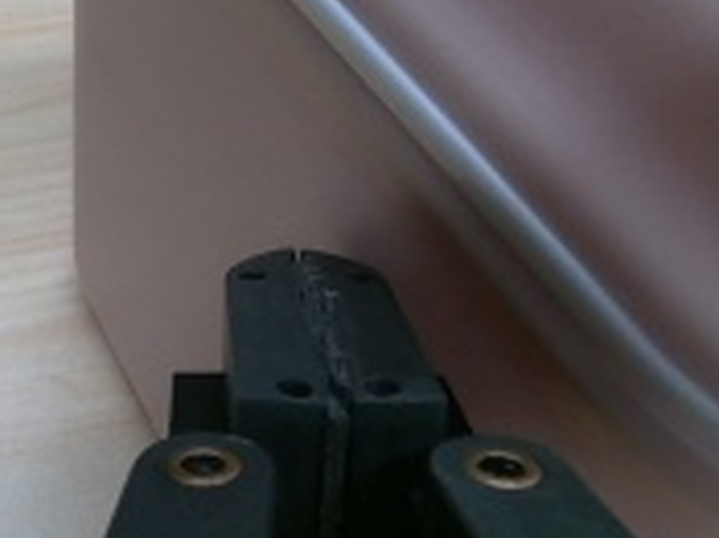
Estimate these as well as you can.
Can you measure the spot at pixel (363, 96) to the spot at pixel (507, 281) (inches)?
1.0 inches
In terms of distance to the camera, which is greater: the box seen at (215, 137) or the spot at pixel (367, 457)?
The box seen at (215, 137)
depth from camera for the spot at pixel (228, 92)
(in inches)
4.9 inches
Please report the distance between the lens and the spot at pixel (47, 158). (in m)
0.243 meters
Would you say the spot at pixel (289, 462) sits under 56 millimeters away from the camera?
No
